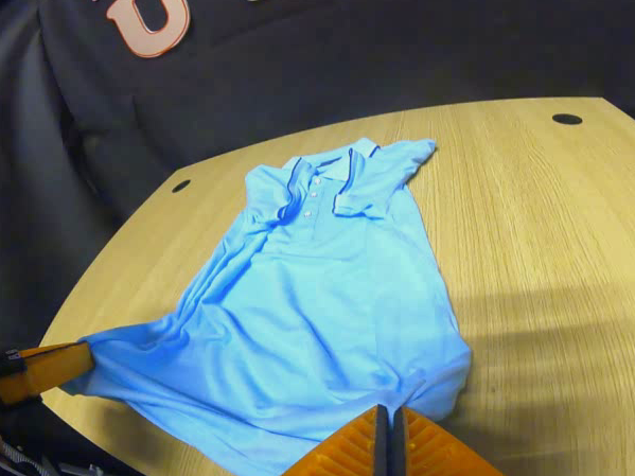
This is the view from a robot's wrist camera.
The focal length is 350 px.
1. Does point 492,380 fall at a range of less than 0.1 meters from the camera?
Nope.
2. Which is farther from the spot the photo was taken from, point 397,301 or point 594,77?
Point 594,77.
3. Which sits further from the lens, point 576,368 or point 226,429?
Point 226,429.
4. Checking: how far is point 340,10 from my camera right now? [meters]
0.495 meters.
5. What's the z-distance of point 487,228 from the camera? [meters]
0.301 meters.
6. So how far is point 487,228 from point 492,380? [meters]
0.173 meters.
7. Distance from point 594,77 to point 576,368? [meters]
0.656 meters.
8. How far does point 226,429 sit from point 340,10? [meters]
0.699 meters.
